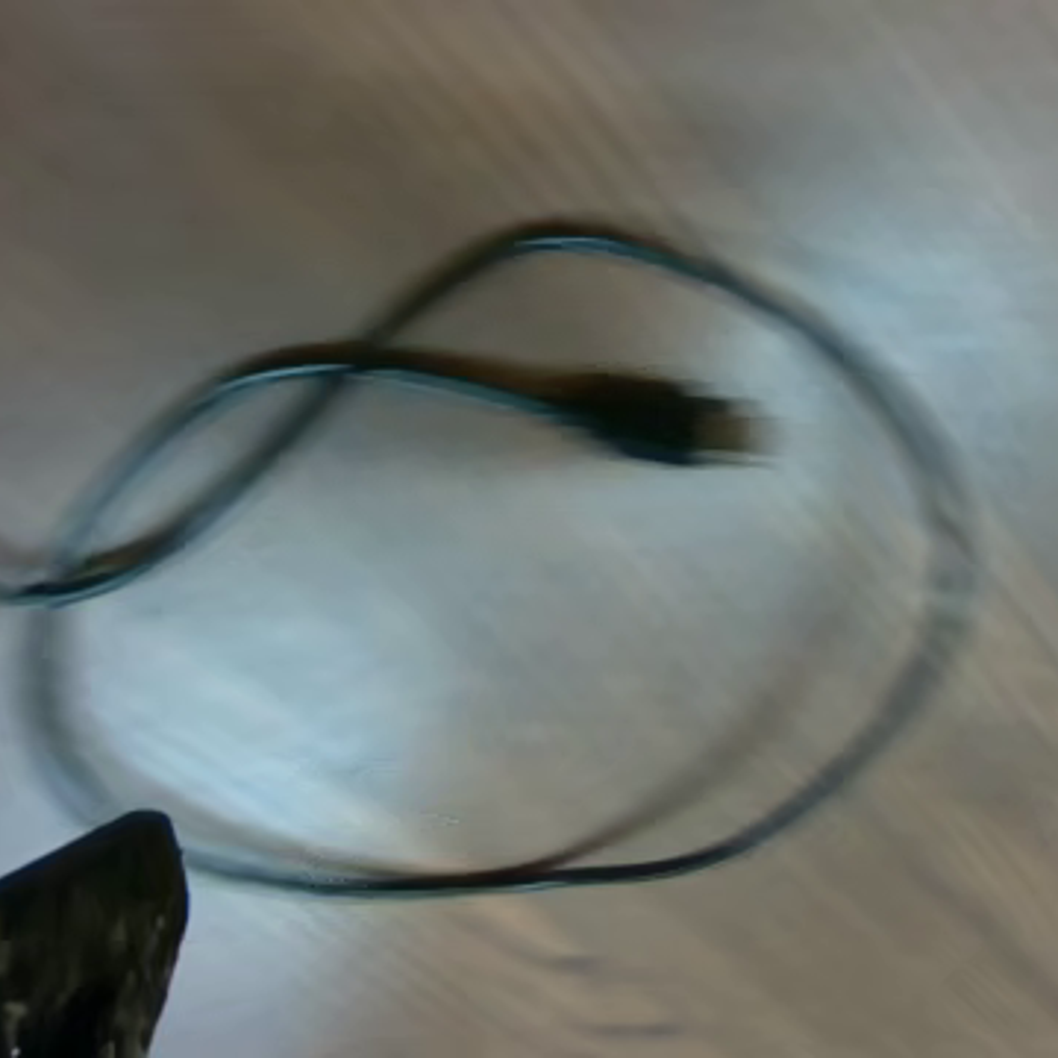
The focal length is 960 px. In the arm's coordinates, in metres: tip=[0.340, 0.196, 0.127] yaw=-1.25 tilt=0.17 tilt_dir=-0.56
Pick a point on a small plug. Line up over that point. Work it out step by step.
Small plug: at (665, 424)
Going straight down, the gripper lands at: (580, 478)
Error right in the image ≈ 0.019 m
Error up in the image ≈ 0.013 m
Image right, in the arm's axes = (cos(yaw), sin(yaw)) = (cos(-1.25), sin(-1.25)) = (0.315, -0.949)
Image up, in the arm's axes = (-sin(yaw), cos(yaw)) = (0.949, 0.315)
Move = error right · image right + error up · image up = 0.019 · (0.315, -0.949) + 0.013 · (0.949, 0.315) = (0.018, -0.014) m
Target = tip + move = (0.340, 0.196) + (0.018, -0.014) = (0.358, 0.182) m
Distance to move = √(0.018² + (-0.014)²) = 0.023 m
Lined up before moving (within 0.02 m)? 0.023 ≥ 0.02, so no
